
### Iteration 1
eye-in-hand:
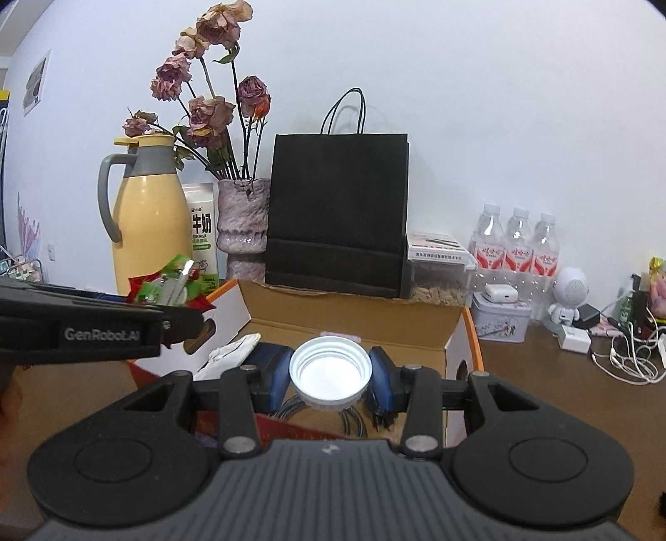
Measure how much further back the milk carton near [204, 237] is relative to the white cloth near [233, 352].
247 millimetres
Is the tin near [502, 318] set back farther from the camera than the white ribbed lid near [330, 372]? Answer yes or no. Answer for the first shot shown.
yes

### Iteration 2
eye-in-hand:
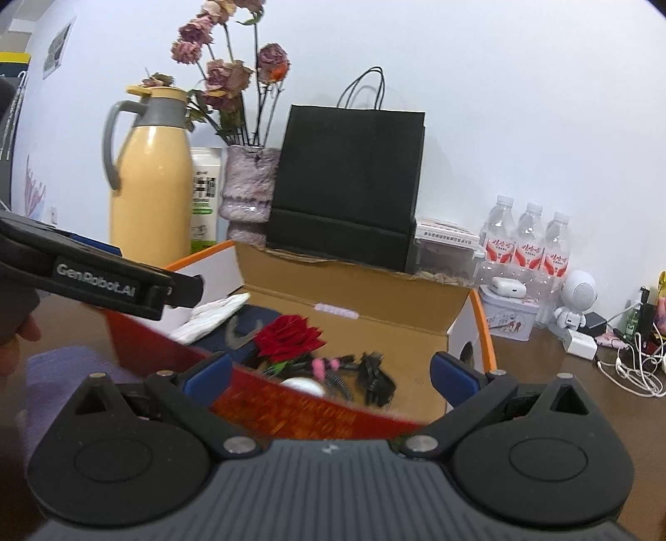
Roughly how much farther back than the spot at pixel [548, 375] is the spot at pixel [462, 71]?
137 millimetres
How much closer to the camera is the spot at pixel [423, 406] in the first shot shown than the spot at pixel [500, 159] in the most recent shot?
424 millimetres
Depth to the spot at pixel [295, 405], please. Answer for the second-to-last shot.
295 millimetres

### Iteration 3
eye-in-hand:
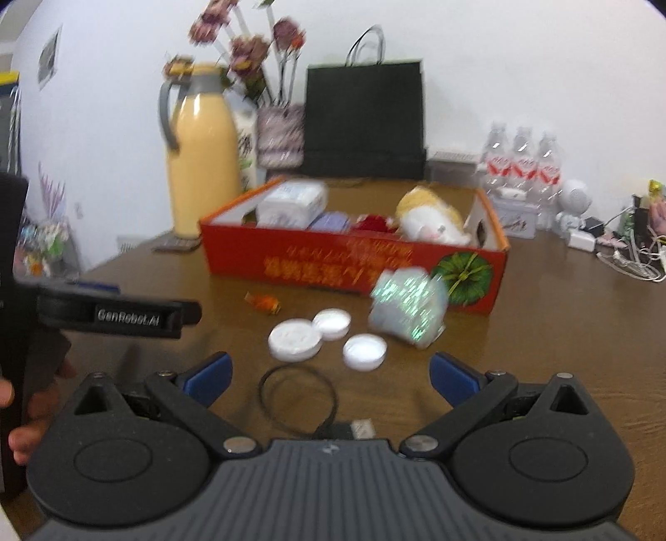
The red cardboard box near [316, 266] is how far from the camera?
305 millimetres
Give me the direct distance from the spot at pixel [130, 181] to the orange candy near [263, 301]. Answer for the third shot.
1073 millimetres
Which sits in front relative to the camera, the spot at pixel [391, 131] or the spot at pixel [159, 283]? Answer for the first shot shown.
the spot at pixel [159, 283]
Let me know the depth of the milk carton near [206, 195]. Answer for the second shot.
544 millimetres
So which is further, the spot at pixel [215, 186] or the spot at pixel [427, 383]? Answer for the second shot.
the spot at pixel [215, 186]
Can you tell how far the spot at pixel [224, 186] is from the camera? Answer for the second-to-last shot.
558 millimetres
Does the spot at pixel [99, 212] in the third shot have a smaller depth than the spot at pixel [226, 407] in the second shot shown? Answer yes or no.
no
